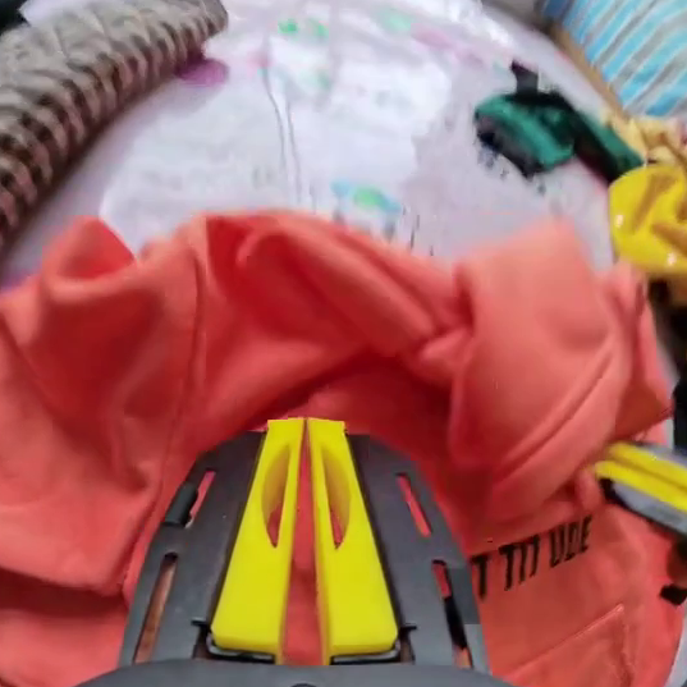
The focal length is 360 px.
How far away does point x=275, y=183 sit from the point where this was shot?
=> Roughly 31.2 cm
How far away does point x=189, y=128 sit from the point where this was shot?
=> Roughly 31.4 cm
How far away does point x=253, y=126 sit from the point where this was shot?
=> Roughly 33.9 cm
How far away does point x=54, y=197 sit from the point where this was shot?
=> Roughly 24.3 cm
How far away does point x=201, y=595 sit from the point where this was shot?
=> Roughly 5.5 cm
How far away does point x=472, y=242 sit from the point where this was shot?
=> Roughly 35.8 cm
